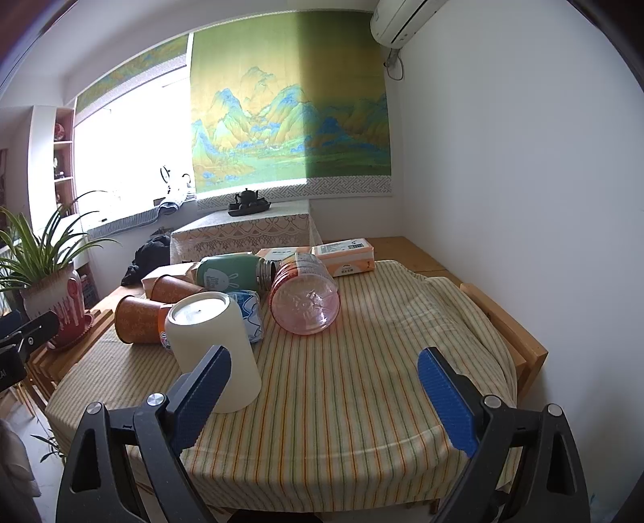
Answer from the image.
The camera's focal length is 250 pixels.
- camera range to point x=218, y=117 (meters): 1.43
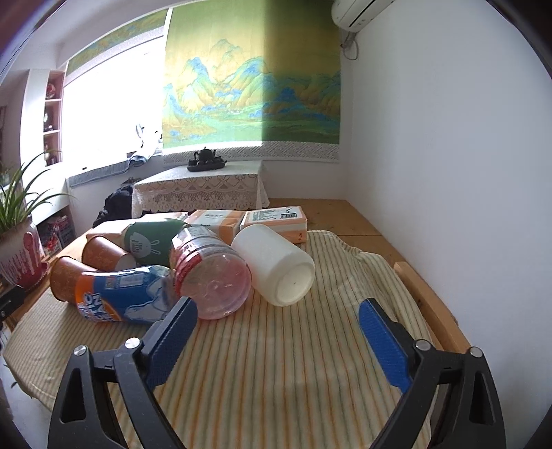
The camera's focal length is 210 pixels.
- camera range to point x=196, y=129 (meters): 1.48
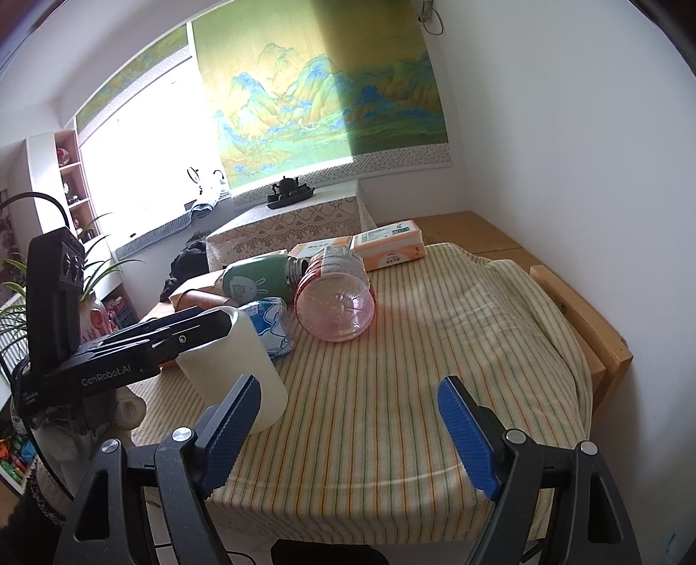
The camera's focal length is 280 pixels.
- camera range to point x=235, y=263 (meters): 0.40
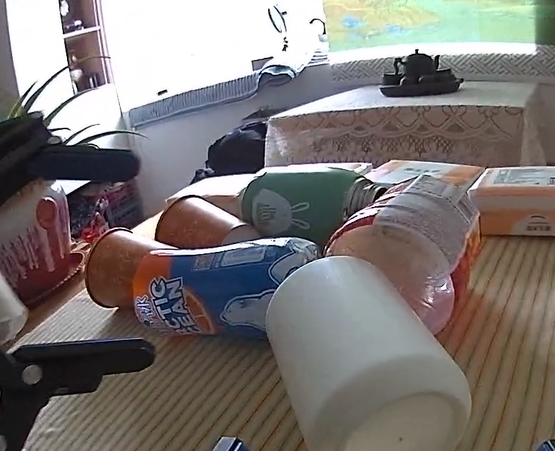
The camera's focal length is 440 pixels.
- camera range to point x=312, y=193 (meters): 0.36
